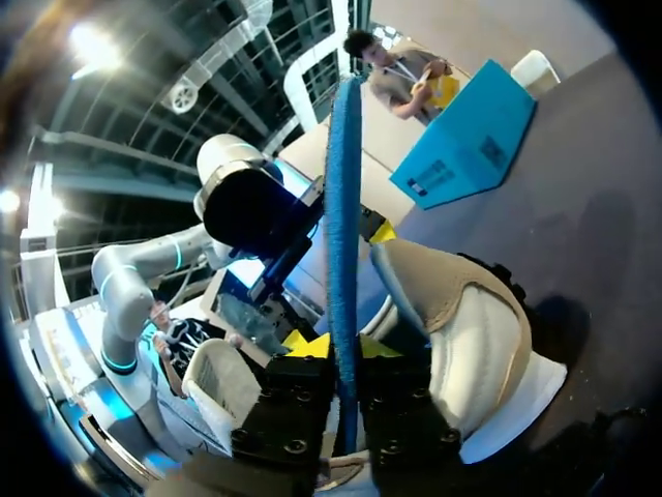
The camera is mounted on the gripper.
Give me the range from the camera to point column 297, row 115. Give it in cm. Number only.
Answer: 445.9
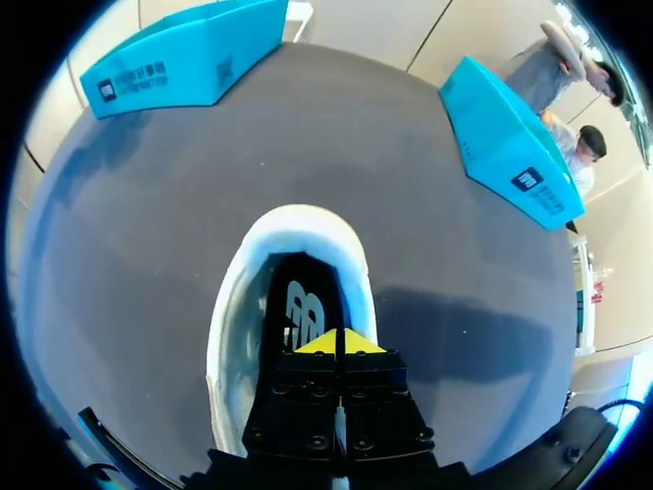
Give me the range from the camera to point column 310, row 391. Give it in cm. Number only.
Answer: 6.4
